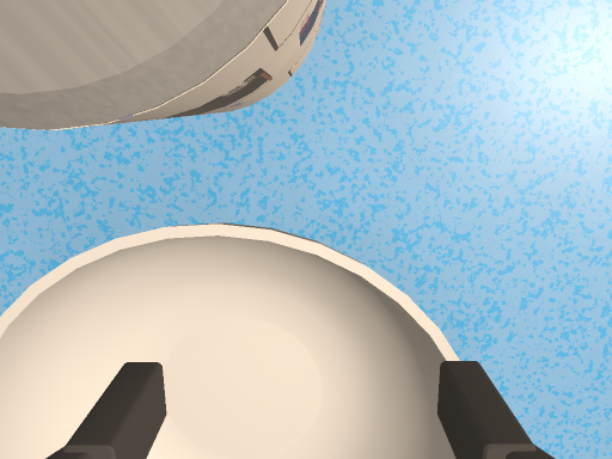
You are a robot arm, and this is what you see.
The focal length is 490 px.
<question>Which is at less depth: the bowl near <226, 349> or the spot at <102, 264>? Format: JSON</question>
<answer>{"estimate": "spot at <102, 264>"}</answer>
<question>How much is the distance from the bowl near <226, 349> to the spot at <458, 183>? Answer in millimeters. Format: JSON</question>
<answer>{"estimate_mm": 101}</answer>
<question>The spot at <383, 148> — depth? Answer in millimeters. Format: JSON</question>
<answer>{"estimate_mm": 163}</answer>
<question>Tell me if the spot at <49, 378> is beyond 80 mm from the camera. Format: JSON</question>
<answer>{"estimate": true}</answer>
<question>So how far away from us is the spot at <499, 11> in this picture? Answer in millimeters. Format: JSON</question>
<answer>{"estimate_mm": 152}</answer>
